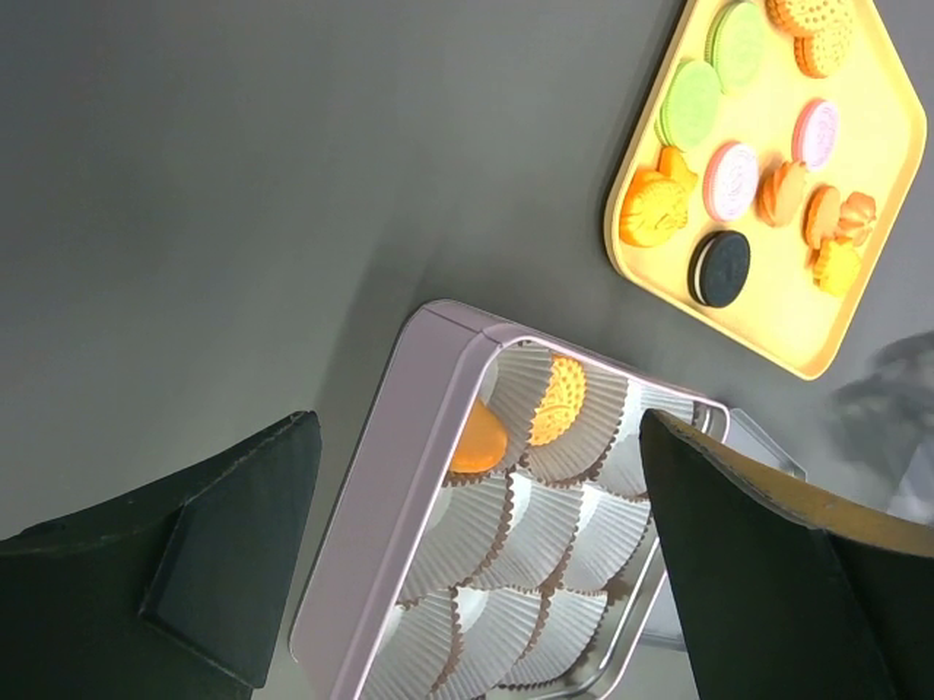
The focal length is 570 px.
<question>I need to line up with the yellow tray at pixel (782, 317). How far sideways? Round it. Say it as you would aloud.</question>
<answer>twenty-three centimetres right</answer>
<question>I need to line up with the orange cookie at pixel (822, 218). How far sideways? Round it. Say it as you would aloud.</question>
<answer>twenty-four centimetres right</answer>
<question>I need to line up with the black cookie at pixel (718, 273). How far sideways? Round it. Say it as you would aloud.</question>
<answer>fourteen centimetres right</answer>
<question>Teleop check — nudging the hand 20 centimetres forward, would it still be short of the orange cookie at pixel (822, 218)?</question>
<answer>yes</answer>
